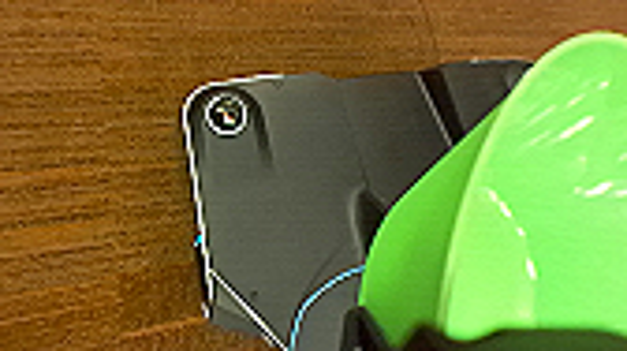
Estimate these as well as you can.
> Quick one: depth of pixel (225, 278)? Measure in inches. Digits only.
15.7
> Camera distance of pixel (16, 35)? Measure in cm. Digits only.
63.2
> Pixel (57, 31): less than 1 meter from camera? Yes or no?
yes
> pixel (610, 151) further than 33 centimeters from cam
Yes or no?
no
